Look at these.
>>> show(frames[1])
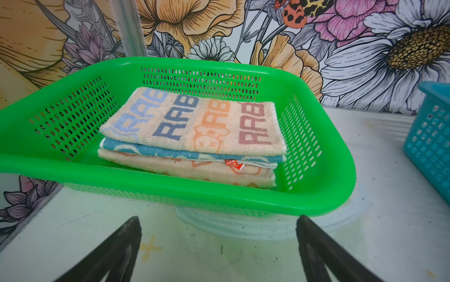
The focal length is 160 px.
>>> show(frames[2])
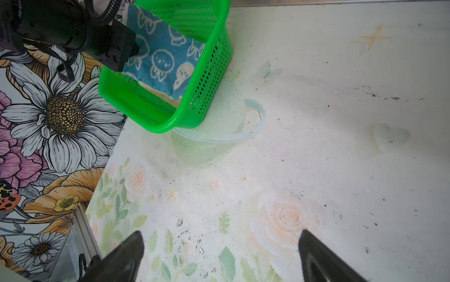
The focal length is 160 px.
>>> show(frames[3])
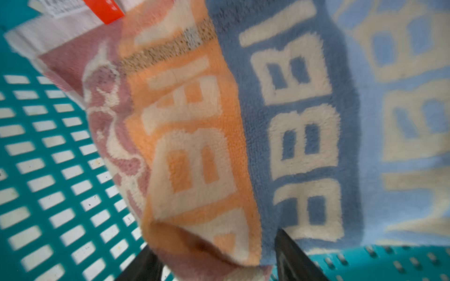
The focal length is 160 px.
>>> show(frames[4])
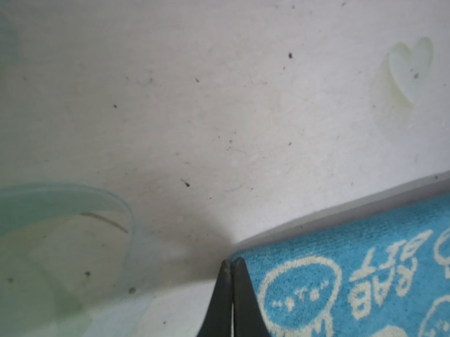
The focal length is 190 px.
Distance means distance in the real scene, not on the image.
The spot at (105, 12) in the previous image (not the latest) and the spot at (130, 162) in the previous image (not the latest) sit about 9 cm from each other.
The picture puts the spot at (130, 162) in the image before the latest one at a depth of 9 cm.
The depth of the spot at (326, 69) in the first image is 38 cm.
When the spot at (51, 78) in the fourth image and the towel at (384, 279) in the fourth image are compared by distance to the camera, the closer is the spot at (51, 78) in the fourth image.
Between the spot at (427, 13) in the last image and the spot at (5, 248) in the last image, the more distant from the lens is the spot at (427, 13) in the last image.
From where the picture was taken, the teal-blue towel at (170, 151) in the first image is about 22 cm away.
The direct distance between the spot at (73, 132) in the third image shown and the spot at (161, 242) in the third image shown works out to 9 cm.
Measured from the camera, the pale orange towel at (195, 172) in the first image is 22 cm away.
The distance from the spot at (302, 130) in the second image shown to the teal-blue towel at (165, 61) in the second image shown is 30 cm.
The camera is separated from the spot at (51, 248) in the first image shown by 17 cm.
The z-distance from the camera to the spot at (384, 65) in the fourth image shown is 10 cm.
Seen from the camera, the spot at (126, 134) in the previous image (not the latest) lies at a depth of 8 cm.
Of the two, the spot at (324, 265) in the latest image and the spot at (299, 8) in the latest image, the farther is the spot at (324, 265) in the latest image.
